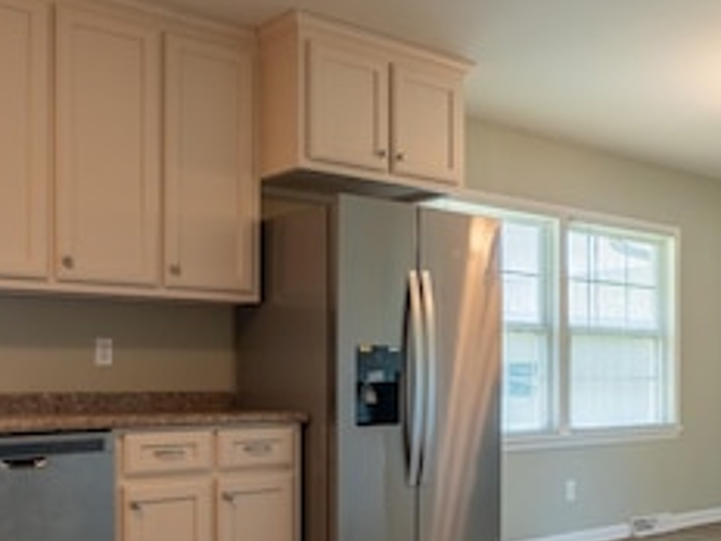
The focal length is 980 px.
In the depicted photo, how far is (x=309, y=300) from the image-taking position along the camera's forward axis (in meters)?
4.00

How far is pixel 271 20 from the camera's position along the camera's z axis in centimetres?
419

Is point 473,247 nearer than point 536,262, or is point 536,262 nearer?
point 473,247

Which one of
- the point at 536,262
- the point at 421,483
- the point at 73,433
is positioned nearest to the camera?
the point at 73,433

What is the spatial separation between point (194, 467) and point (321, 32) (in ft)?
5.99

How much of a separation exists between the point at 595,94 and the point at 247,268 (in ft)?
6.88

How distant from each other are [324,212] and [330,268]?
0.23 metres

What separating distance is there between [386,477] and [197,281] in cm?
110

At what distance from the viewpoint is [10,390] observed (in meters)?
3.75

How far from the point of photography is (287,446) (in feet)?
12.9

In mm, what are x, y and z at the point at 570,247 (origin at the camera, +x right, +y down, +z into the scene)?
(1283, -124, 5984)

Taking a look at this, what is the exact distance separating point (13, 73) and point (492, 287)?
213 cm

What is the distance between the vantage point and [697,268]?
6868 mm

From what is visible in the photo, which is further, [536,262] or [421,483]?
[536,262]

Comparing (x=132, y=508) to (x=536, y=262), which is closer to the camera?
(x=132, y=508)

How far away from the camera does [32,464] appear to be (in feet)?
10.7

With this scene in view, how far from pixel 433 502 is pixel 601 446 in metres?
2.24

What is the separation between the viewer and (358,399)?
3.93 metres

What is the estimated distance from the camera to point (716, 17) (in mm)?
4021

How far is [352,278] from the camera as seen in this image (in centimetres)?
395

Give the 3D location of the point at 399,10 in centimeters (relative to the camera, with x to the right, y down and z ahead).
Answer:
(16, -100, 404)

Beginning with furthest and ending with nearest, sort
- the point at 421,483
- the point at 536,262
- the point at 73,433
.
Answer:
the point at 536,262 → the point at 421,483 → the point at 73,433

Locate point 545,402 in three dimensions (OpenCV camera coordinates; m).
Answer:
(1.11, 0.80, 5.75)
